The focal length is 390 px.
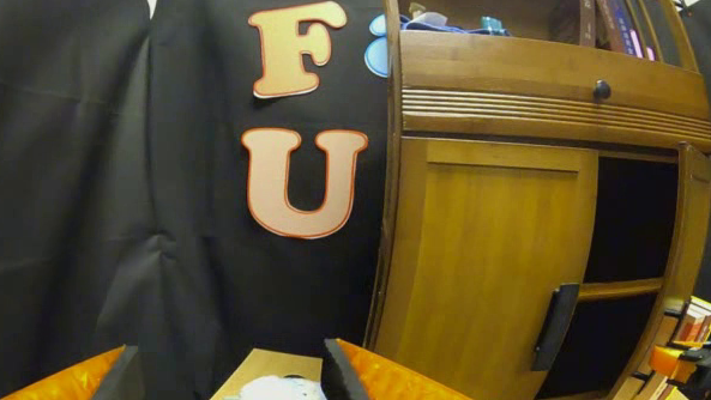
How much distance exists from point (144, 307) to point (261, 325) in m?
0.352

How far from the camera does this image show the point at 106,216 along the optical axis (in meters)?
0.827

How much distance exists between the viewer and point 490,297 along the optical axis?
480 millimetres

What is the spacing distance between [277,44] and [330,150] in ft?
1.286

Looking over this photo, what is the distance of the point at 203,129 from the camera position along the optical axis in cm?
105.3

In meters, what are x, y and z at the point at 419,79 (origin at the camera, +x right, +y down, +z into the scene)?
(0.089, -0.169, 0.467)

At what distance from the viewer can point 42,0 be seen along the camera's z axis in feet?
1.636

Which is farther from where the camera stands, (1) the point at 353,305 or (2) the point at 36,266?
(1) the point at 353,305

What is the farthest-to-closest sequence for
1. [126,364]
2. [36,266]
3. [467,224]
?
[36,266] → [467,224] → [126,364]

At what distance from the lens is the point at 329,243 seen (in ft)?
3.346

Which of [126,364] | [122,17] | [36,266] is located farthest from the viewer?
[122,17]

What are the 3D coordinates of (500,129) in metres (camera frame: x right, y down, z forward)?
(0.190, -0.094, 0.460)

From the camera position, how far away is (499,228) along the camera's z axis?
0.472m

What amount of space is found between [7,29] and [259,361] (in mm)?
1083

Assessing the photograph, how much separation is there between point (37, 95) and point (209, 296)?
812 millimetres

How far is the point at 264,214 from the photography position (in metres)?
1.021

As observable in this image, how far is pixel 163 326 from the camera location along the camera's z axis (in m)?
0.980

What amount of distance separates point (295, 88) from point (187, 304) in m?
0.788

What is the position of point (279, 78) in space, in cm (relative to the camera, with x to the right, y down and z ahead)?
(-19.7, -38.6, 100.7)

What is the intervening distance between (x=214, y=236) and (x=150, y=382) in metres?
0.565

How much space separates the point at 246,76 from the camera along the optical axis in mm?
1013

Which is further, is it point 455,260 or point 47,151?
point 47,151

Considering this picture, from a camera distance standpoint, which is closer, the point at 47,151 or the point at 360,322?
the point at 47,151
